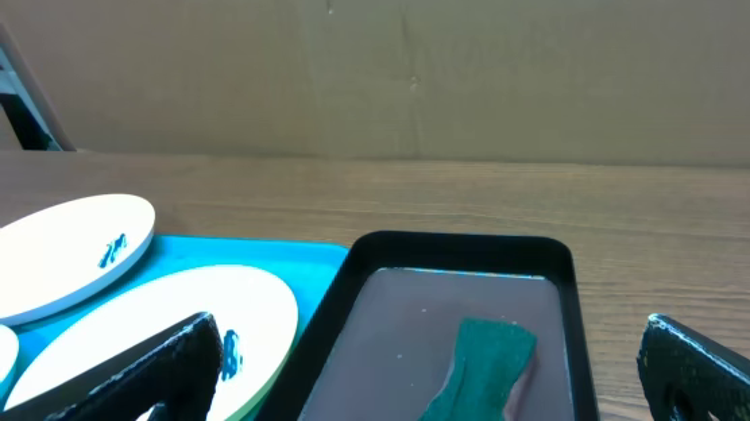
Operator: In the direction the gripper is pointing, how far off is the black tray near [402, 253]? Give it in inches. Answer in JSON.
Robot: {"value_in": 10.3}
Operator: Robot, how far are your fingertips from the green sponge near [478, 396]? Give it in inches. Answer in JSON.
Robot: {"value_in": 7.4}
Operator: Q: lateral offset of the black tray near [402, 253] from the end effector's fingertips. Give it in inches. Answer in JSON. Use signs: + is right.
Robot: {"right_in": -1.0}
